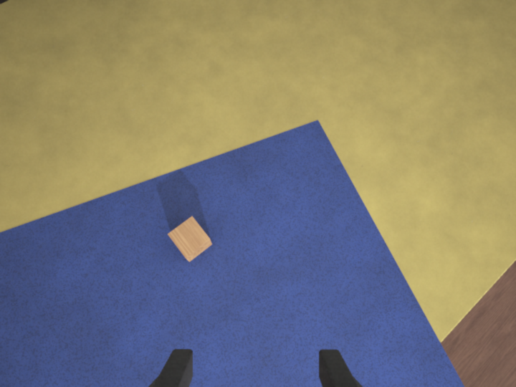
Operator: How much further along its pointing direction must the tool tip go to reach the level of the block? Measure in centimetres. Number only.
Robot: 27.4
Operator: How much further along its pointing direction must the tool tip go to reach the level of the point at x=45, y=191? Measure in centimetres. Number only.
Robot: 31.9
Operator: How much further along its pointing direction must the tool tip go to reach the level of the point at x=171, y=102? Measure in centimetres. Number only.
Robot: 37.0
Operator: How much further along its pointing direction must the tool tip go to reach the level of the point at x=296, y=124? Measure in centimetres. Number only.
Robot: 36.8
